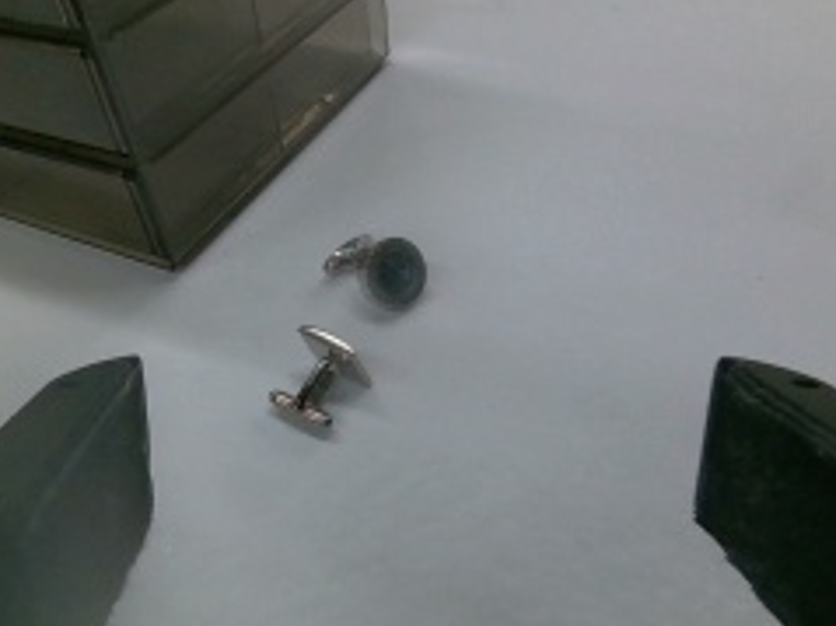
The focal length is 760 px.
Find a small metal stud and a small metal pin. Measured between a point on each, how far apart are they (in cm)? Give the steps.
Small metal stud: at (390, 264), depth ≈ 19.2 cm
Small metal pin: at (337, 361), depth ≈ 17.9 cm
Offset in the image plane ≈ 2.8 cm
Depth offset = 19.2 - 17.9 = 1.3 cm
Straight-line distance = √(offset in the image plane² + depth offset²) = √(2.8² + 1.3²) = 3.1 cm
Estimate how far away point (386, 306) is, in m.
0.198
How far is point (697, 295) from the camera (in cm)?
18.8
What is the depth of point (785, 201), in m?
0.207
